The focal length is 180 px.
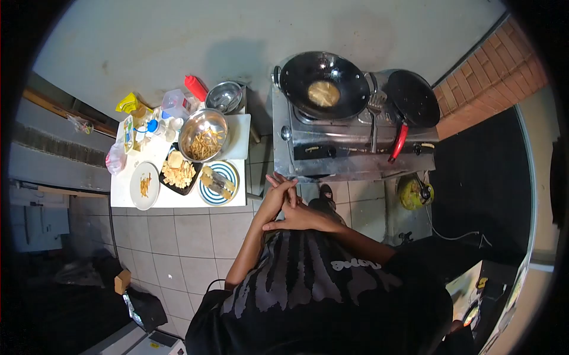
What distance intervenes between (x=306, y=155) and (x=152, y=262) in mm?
2028

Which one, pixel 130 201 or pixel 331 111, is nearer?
pixel 331 111

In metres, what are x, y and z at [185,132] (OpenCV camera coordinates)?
(-0.414, -0.206, 0.638)

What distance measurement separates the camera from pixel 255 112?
4.641 ft

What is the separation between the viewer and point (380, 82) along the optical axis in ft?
2.233

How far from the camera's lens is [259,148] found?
1552 mm

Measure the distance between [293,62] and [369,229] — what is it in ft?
4.565

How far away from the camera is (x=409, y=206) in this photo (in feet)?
3.968

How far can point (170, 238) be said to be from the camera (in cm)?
150.1

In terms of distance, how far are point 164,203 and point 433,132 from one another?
1.341m

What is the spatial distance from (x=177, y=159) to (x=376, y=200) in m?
1.548

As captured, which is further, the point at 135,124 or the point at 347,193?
the point at 347,193

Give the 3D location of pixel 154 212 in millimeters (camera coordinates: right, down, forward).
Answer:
(-1354, 306, 1492)

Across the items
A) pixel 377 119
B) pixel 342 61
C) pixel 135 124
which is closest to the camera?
pixel 342 61

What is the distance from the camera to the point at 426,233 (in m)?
1.298

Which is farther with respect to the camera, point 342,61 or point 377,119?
point 377,119

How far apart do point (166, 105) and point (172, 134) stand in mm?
191

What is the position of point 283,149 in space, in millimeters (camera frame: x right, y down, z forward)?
(-14, -142, 755)

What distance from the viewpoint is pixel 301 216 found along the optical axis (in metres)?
0.420

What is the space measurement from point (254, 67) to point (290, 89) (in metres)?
0.290

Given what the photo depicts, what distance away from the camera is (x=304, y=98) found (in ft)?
2.019

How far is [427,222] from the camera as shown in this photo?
4.374 ft

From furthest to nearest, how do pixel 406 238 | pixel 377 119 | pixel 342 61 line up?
pixel 406 238, pixel 377 119, pixel 342 61
